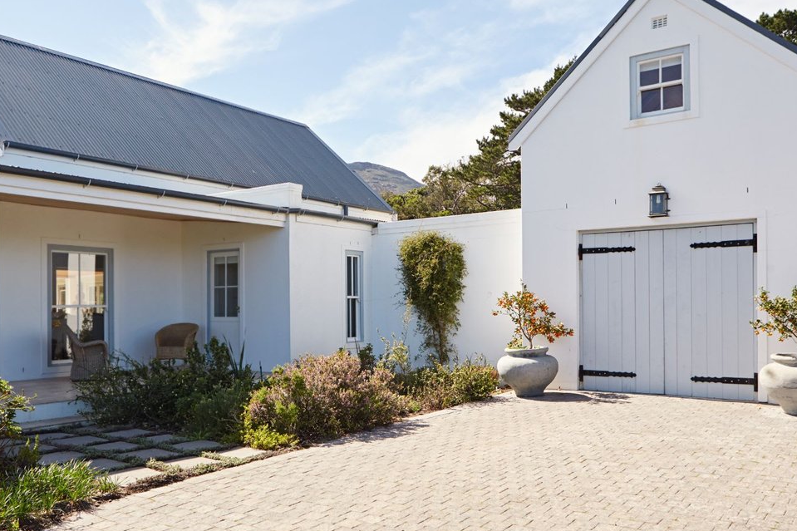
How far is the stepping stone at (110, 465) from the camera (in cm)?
594.5
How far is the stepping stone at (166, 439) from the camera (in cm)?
691.8
